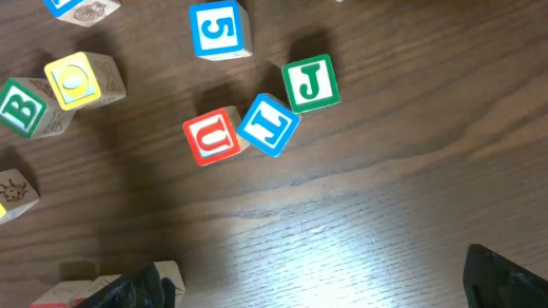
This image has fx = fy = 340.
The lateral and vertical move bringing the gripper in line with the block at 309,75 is 0.3 centimeters right and 3.1 centimeters up.
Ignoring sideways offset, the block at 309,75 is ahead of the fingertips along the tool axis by 13.6 centimeters.
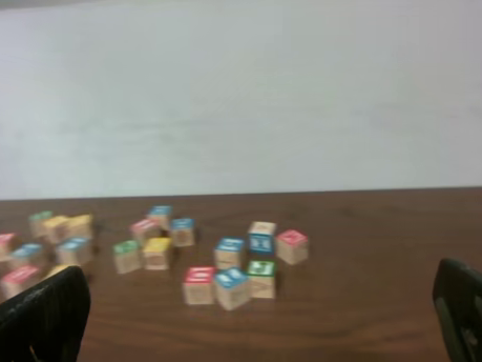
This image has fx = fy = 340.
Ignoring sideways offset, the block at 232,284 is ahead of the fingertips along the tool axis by 21.2 centimeters.
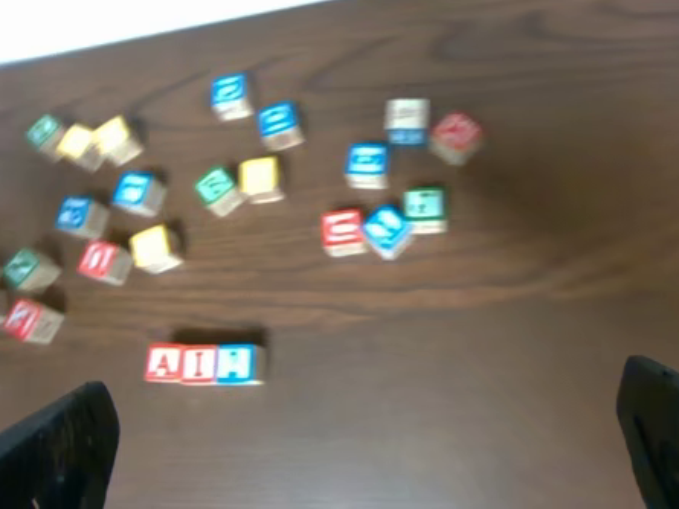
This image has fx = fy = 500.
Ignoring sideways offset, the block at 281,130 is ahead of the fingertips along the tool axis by 38.4 centimeters.
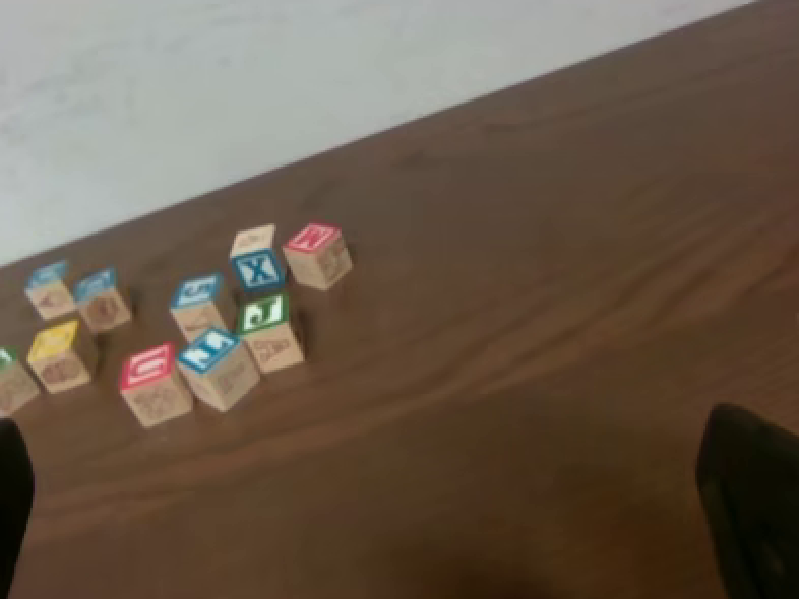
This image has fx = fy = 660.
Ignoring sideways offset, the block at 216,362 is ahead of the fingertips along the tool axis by 22.1 centimeters.
